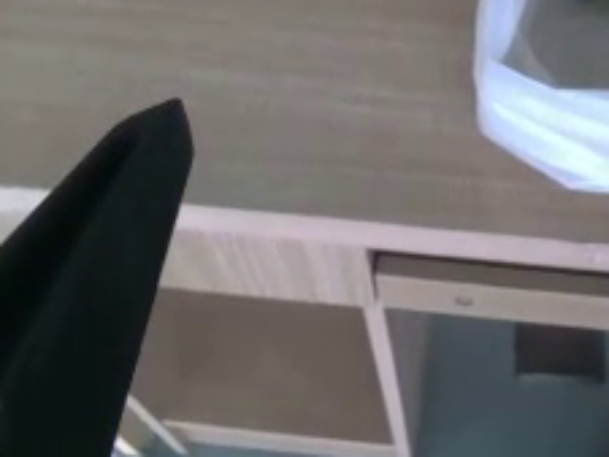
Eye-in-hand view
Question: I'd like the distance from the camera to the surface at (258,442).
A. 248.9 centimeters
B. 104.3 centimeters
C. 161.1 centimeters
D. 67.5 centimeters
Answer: B.

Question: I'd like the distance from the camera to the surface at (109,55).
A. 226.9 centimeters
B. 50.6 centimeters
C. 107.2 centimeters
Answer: B.

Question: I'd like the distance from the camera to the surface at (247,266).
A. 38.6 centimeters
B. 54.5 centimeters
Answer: B.

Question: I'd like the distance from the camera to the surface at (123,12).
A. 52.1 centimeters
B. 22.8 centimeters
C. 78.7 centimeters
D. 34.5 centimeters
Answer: A.

